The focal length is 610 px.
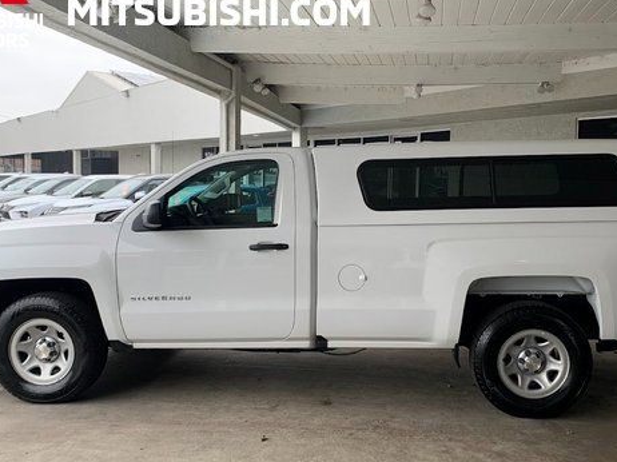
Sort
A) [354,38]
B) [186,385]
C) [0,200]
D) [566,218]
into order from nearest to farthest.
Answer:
[566,218] → [186,385] → [354,38] → [0,200]

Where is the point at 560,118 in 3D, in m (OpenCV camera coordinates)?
(5.11, -2.29, 12.15)

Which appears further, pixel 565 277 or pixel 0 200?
pixel 0 200

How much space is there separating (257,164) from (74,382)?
219 centimetres

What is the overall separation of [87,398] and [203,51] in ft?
18.1

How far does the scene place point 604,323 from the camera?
430cm

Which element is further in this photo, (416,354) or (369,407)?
(416,354)

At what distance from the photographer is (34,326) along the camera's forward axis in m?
4.84

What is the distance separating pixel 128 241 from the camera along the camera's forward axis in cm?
468

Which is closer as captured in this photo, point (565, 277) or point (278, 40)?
point (565, 277)

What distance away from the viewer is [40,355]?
4843 millimetres

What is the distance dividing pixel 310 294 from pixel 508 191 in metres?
1.66

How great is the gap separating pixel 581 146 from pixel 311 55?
20.9ft

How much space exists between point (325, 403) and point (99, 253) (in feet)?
6.88

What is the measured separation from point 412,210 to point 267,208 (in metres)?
1.09

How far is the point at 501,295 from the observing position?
4.56 meters

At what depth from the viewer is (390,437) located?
13.7ft

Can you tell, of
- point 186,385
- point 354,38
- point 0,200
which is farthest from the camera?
point 0,200

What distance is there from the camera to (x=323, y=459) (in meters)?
3.83

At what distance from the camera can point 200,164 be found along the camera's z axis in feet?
15.7

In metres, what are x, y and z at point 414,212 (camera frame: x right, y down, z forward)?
(0.78, -0.13, 4.47)

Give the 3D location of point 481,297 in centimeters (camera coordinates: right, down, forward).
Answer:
(133, 51, 462)

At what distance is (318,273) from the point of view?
14.9ft
